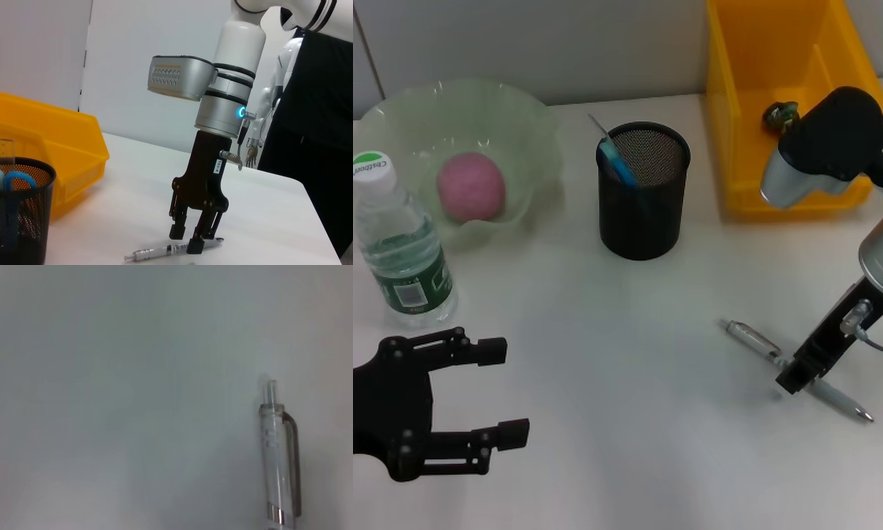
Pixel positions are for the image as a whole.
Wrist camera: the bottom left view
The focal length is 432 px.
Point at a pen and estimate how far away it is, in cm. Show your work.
Position in the image: (282, 462)
Edges: (262, 456), (298, 454)
Size in the image = sqrt((298 - 262)**2 + (456 - 454)**2) = 36 px
Actual size ~ 1.6 cm
Depth = focal length * actual size / size in the image = 432 * 1.6 / 36 = 19.2 cm
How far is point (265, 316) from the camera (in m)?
0.21
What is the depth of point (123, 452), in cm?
20.8
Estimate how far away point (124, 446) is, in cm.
20.9
